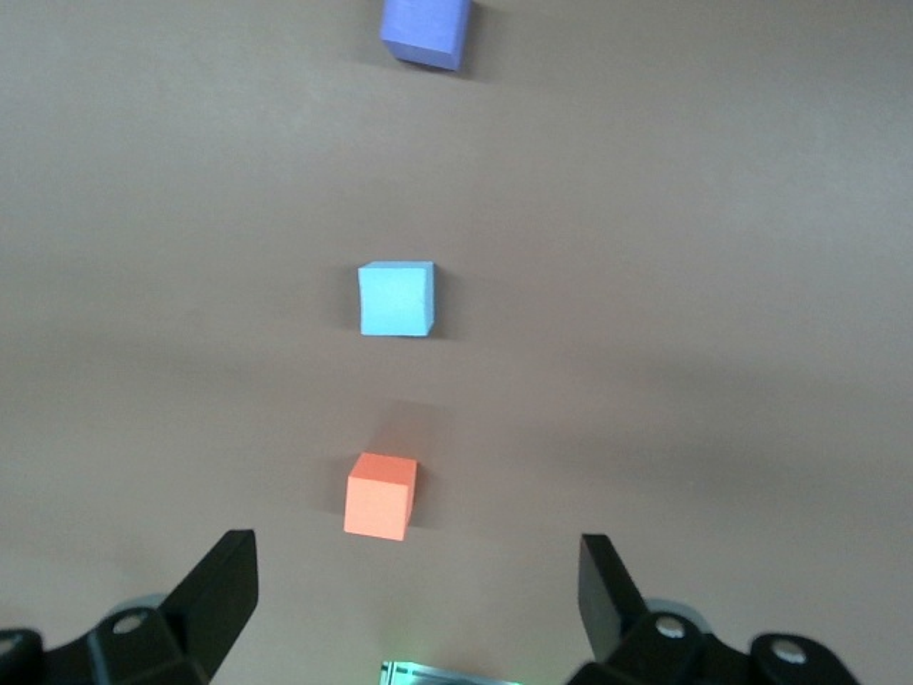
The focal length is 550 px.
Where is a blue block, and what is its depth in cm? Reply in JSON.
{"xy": [422, 32], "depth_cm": 44.0}
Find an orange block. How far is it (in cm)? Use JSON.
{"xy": [381, 481], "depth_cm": 54.6}
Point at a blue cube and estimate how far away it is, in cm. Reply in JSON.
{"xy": [397, 288], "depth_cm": 48.3}
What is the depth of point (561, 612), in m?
0.63
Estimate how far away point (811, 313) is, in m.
0.53
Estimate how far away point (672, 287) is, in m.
0.54
